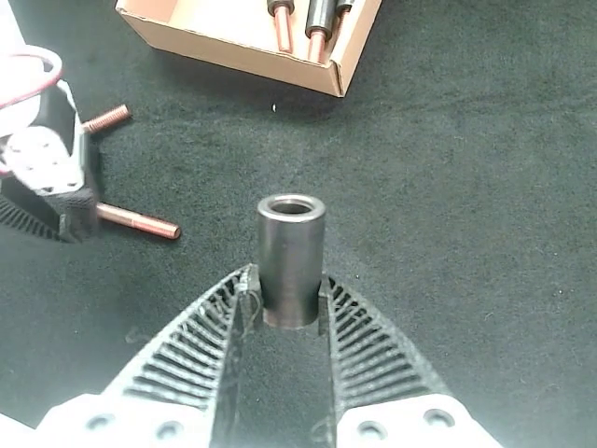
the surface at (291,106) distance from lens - 28.6 cm
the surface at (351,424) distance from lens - 7.4 cm
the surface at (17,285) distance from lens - 30.7 cm
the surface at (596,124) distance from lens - 23.7 cm
